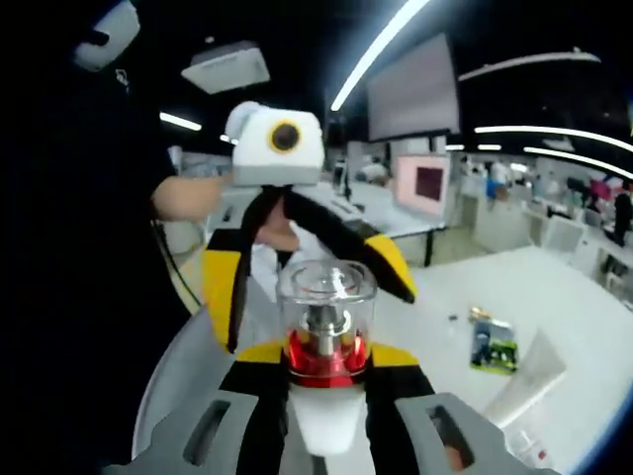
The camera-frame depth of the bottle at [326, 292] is 7 centimeters.
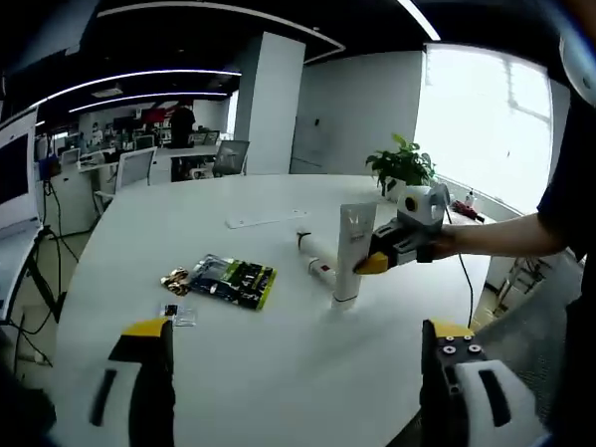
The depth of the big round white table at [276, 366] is 22 centimeters.
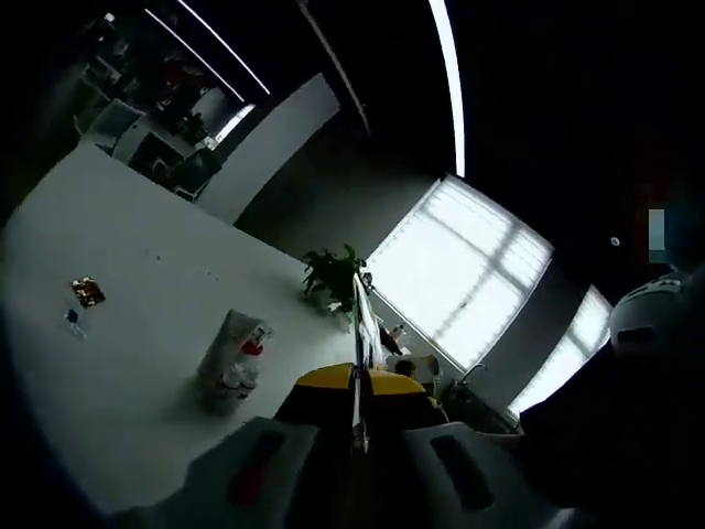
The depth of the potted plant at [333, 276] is 115 centimeters.
